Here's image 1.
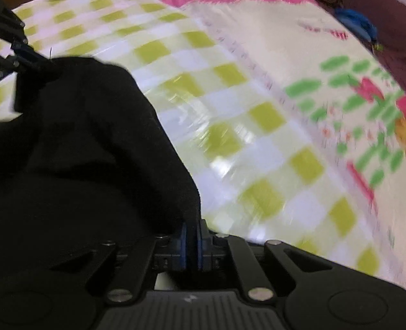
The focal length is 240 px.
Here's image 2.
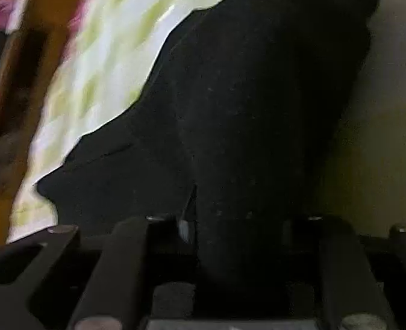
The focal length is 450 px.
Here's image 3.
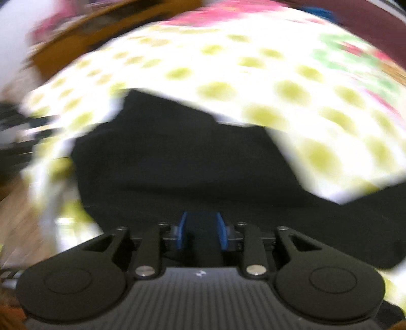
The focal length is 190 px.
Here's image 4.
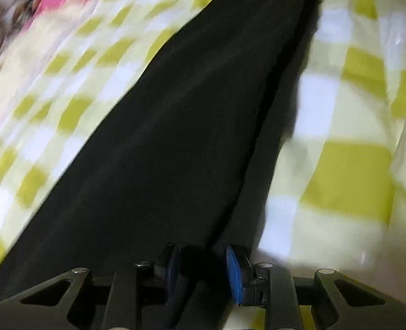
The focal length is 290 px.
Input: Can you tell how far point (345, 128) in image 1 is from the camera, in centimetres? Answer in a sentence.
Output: Along the camera's viewing axis, point (345, 128) in image 1 is 44.4 cm out.
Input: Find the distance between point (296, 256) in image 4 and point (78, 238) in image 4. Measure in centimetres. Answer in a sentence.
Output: Taking depth into account, point (296, 256) in image 4 and point (78, 238) in image 4 are 13.6 cm apart.
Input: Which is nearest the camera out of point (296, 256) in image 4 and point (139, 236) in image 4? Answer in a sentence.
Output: For point (296, 256) in image 4 versus point (139, 236) in image 4, closer to the camera is point (296, 256) in image 4.
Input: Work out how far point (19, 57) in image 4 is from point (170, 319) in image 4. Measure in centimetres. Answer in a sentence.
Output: The distance from point (19, 57) in image 4 to point (170, 319) in image 4 is 76.8 cm.
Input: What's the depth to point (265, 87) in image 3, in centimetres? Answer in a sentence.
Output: The distance from the camera to point (265, 87) in image 3 is 31.9 cm.
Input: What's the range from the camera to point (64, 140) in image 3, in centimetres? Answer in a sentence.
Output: The camera is separated from point (64, 140) in image 3 by 33.1 cm.
